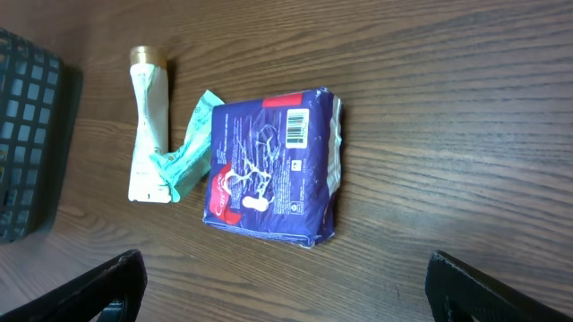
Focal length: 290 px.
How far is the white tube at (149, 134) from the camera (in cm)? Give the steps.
Real size ≈ 21.0 cm
Edge pixels: (149, 46), (149, 201)
Apparent size = 201 − 46 = 155 px
Distance from the camera = focal length × real size ÷ apparent size = 290 × 21.0 ÷ 155 = 39.3 cm
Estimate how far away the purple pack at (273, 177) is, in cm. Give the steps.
Real size ≈ 12.3 cm
Edge pixels: (268, 239), (280, 96)
Apparent size = √((280 − 268)² + (239 − 96)²) = 144 px
Distance from the camera = focal length × real size ÷ apparent size = 290 × 12.3 ÷ 144 = 24.8 cm
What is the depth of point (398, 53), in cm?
26.9
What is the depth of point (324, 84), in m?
0.30
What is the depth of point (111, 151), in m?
0.48
